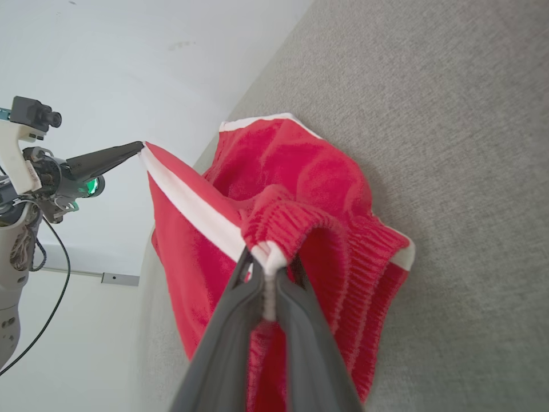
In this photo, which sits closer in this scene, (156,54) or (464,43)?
(464,43)

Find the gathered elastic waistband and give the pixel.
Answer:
[307, 226]

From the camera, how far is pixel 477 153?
11.0 cm

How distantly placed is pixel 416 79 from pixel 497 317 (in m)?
0.111

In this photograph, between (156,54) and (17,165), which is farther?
(156,54)

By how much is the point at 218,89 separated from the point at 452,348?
552 millimetres

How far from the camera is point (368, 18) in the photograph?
183mm

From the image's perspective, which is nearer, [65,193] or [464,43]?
[464,43]

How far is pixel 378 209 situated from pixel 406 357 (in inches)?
2.58

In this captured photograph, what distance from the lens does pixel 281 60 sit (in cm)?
28.6

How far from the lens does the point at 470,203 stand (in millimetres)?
109

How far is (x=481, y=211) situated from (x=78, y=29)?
58.8 centimetres

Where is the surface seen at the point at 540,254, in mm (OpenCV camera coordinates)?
(87, 16, 89)

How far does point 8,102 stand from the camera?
0.551 meters

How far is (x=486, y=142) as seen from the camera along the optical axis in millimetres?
108

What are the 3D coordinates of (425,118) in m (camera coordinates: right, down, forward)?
(0.070, -0.040, 0.131)

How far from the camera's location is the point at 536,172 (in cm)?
9.4

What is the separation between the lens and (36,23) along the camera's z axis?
1.393 ft
